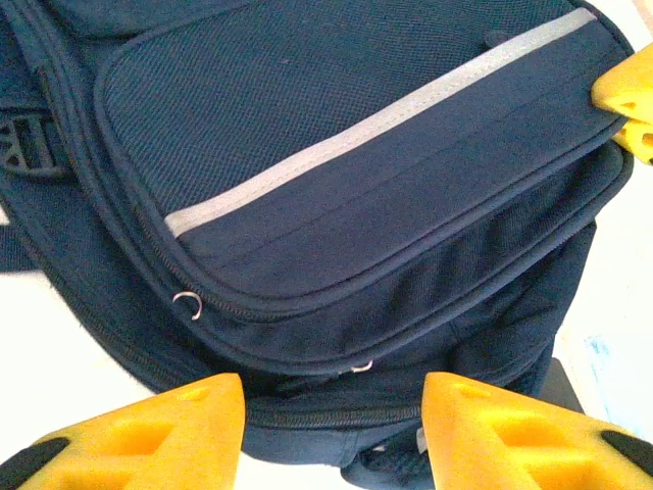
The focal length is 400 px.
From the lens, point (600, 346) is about 0.328 meters away.
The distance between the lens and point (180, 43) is 0.187 meters.
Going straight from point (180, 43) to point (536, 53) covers 0.169 meters.
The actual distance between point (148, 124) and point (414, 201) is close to 0.116 meters.
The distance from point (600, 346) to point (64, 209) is 0.389 meters.
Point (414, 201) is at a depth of 0.163 meters.
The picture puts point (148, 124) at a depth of 0.169 meters.
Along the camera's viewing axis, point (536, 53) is 0.190 meters out.
